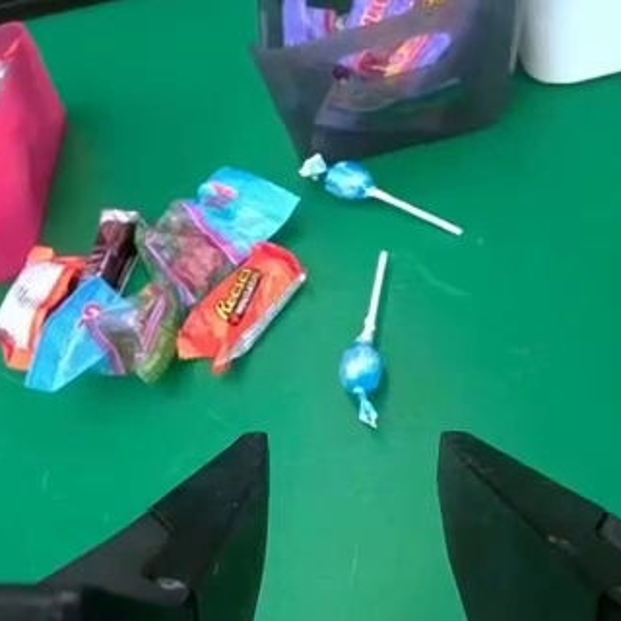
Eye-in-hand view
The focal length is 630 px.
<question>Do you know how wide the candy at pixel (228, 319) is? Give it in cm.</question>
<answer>My estimate is 3.2 cm.</answer>
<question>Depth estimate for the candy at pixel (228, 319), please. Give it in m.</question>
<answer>0.305 m from the camera.</answer>
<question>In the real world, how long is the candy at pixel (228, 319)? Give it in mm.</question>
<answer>I'd put the candy at pixel (228, 319) at 72 mm.</answer>
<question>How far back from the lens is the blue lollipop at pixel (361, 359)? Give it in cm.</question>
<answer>27.5 cm from the camera.</answer>
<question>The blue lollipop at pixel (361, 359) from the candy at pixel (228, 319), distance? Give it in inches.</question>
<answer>It's about 2.8 in.</answer>
